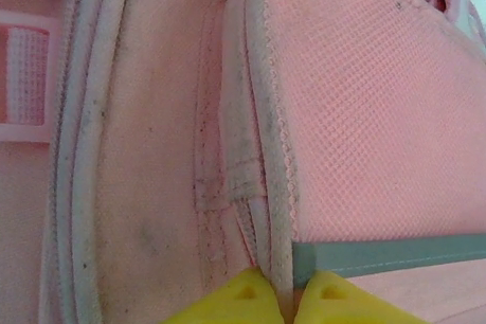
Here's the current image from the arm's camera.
The straight-line distance between the gripper tips and the pink backpack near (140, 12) is 8 centimetres.
